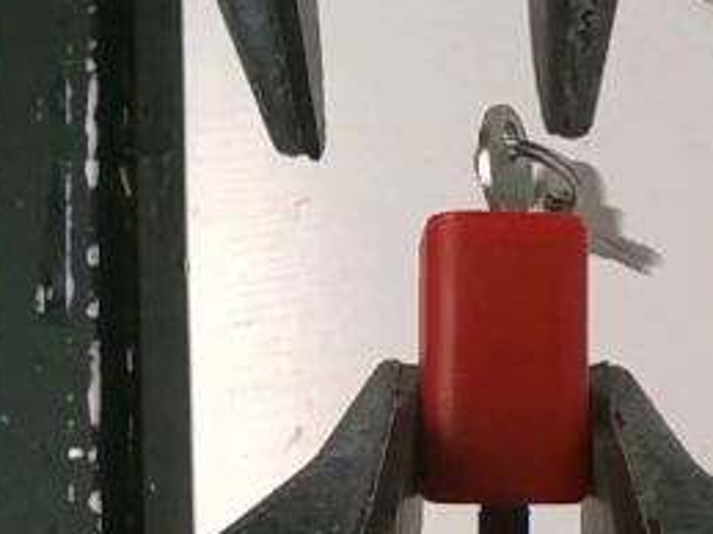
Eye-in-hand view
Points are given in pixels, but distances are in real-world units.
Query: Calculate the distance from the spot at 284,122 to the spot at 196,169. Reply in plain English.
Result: 11.2 in or so.
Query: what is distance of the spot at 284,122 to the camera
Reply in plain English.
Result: The spot at 284,122 sits about 5.1 in away.
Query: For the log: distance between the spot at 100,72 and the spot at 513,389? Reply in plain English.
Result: roughly 13.1 in
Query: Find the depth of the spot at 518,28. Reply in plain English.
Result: The depth is 15.5 in.
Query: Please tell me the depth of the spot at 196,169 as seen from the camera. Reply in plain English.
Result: It's about 16.1 in away.
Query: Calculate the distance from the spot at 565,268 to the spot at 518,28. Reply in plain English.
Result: Looks like 11.2 in.
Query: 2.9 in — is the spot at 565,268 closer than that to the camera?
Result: no
